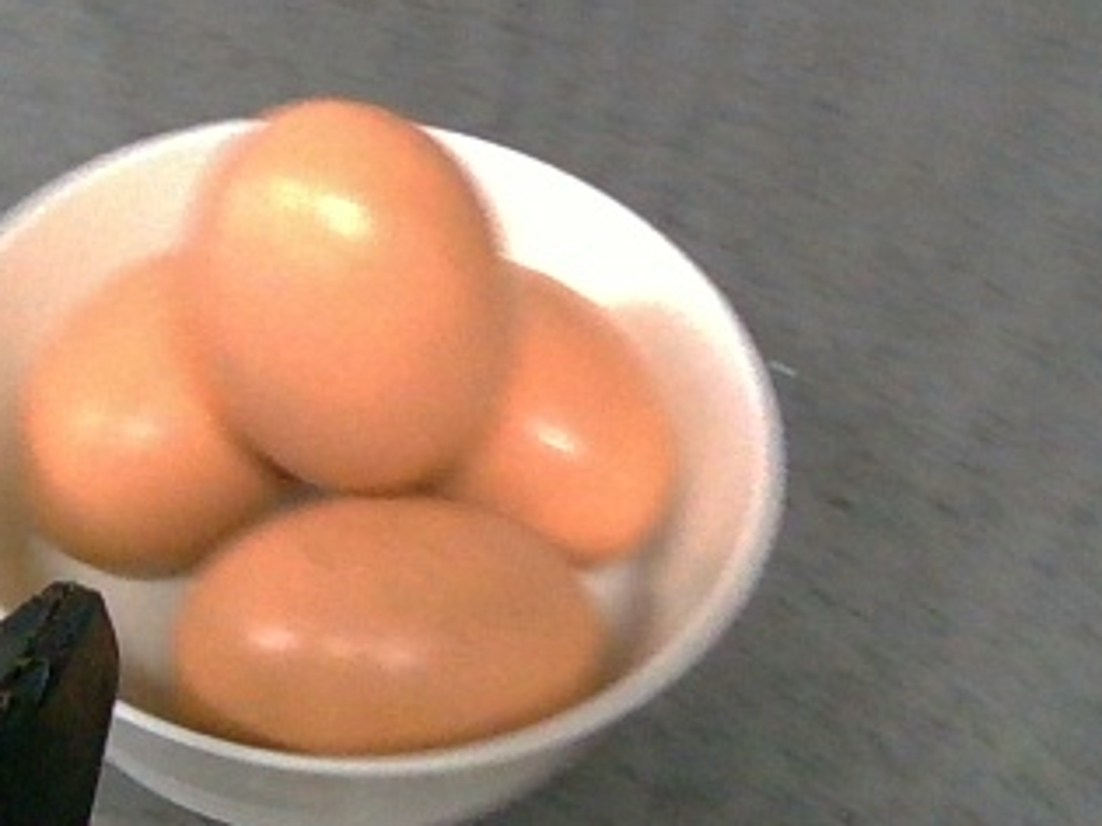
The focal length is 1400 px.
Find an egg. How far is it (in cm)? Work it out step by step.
Position in the image: (355, 624)
Edge pixels: (176, 626), (603, 626)
Apparent span = 603 − 176 = 427 px
Real span ≈ 5.4 cm
Distance = focal length × real span ÷ apparent span = 1400 × 5.4 ÷ 427 = 17.7 cm
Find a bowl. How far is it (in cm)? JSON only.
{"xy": [113, 211], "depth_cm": 21.2}
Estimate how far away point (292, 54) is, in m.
0.328
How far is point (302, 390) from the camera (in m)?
0.171
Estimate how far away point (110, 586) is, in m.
0.191
